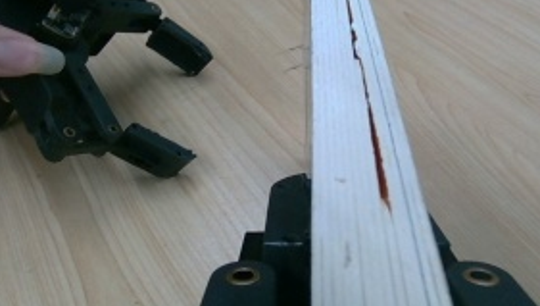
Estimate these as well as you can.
Question: am i right that pixel column 79, row 12 is further from camera than pixel column 202, row 97
Answer: No

Question: am i right that pixel column 306, row 258 is further from camera than pixel column 289, row 74
Answer: No

Question: am i right that pixel column 360, row 278 is further from camera than pixel column 527, row 253
Answer: No

Question: What's the distance from my viewpoint to pixel column 49, row 158? Write numbers in words.
Answer: Twenty-one centimetres

Question: Kindly provide the distance between pixel column 527, row 253 and pixel column 306, row 258. Write numbers in words.
Answer: Seventeen centimetres

